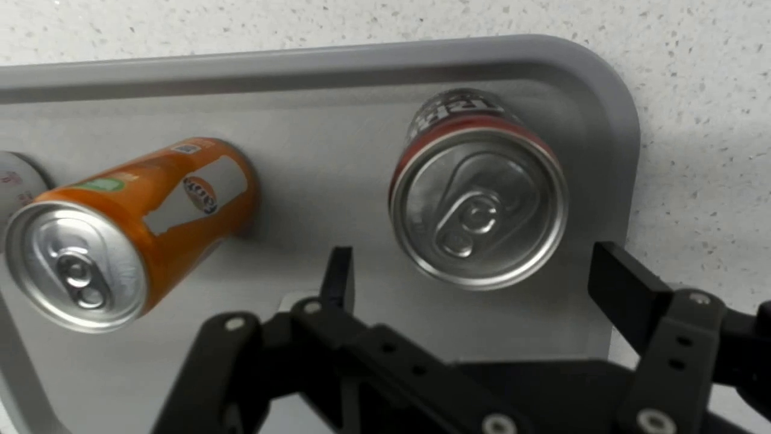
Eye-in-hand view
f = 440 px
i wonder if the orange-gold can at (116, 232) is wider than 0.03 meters yep
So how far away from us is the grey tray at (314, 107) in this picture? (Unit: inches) Looks like 9.2 inches.
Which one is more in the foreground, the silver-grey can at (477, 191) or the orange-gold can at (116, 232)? The closer one is the silver-grey can.
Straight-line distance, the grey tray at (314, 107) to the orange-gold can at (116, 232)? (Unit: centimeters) Roughly 11.6 centimeters in a straight line.
